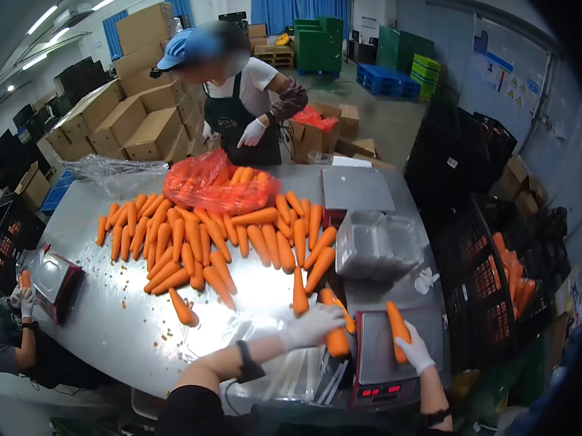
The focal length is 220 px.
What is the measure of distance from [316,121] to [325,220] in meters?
1.505

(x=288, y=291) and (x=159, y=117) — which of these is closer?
(x=288, y=291)

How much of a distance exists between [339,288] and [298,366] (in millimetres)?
304

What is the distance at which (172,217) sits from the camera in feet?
2.738

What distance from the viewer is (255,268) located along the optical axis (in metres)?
0.798

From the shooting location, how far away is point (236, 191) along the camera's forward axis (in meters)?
0.906

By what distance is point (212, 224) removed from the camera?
2.766ft

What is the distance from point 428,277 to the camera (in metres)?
0.752

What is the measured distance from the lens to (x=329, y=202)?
2.790ft

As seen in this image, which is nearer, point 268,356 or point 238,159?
point 268,356

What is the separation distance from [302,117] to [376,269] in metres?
1.724

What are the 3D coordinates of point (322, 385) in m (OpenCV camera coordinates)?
(0.114, 0.509, 0.540)

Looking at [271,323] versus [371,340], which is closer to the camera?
[371,340]

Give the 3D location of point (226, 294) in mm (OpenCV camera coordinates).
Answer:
(-219, 266, 717)

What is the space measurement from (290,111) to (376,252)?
65.2cm

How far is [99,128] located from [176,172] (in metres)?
0.702

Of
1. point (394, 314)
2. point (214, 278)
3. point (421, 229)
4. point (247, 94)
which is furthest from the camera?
point (421, 229)

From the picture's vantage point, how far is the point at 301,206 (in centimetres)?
91.5

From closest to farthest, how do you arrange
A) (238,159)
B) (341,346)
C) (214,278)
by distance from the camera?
(341,346)
(214,278)
(238,159)

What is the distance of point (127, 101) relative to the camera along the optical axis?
1.122 metres

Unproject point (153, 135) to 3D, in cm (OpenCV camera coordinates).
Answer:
(-79.0, -48.4, 105.8)

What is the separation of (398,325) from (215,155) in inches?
37.58

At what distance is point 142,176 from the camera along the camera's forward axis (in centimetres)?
104.9
